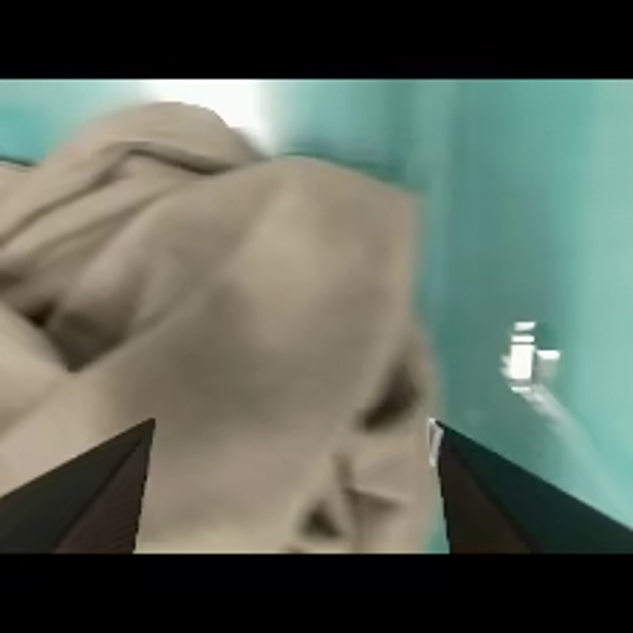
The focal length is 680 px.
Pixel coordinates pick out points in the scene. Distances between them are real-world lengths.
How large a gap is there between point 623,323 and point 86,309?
211 mm

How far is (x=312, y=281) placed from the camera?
0.780 feet

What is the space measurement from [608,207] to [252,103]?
0.143m

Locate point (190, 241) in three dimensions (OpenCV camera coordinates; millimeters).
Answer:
(-37, -30, 241)

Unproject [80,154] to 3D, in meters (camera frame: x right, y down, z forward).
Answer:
(-0.079, -0.064, 0.249)

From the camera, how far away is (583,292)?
0.890 ft

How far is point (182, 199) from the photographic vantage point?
0.791ft

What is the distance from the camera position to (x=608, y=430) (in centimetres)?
28.7

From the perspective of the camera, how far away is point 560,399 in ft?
0.934

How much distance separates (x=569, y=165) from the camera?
25.9 centimetres

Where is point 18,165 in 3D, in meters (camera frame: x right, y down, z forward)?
(-0.107, -0.063, 0.262)

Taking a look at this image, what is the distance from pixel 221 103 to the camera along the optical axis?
0.258 metres

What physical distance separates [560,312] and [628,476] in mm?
81

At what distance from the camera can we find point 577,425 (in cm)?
28.7

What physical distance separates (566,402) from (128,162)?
0.201 m

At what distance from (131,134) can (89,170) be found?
0.068 ft

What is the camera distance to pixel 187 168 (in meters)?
0.251

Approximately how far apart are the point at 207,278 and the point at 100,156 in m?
0.061
